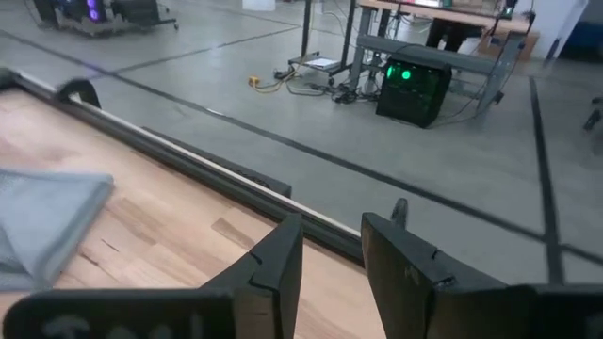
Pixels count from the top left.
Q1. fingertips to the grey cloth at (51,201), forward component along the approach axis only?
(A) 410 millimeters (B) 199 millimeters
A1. B

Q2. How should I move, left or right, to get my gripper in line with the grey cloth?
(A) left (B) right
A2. A

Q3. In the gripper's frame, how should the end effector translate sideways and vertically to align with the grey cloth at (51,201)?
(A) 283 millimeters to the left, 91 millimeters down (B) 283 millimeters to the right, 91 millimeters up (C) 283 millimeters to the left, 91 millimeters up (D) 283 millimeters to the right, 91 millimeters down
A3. A

